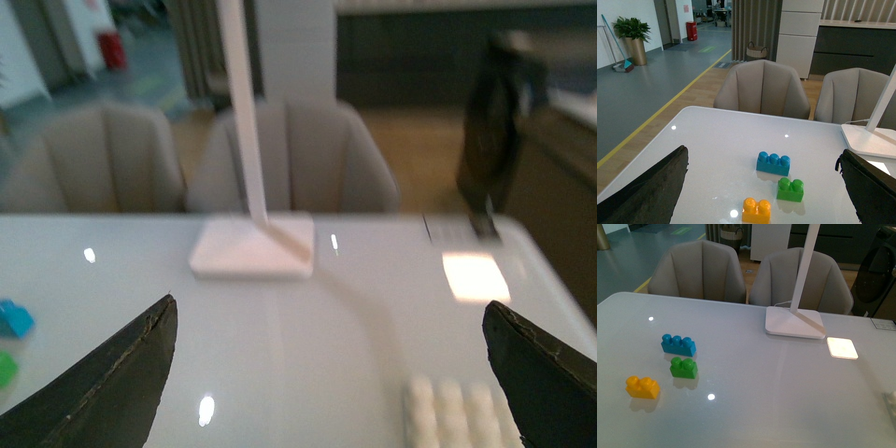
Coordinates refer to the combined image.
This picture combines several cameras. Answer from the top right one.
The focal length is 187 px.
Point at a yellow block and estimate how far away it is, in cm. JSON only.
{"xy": [756, 210], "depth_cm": 39.9}
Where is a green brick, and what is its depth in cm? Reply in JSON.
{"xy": [790, 190], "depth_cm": 45.1}
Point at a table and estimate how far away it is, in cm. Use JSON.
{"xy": [718, 154], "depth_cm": 61.7}
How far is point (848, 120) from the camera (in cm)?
89.7
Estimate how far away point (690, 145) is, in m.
0.66
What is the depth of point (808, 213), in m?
0.45
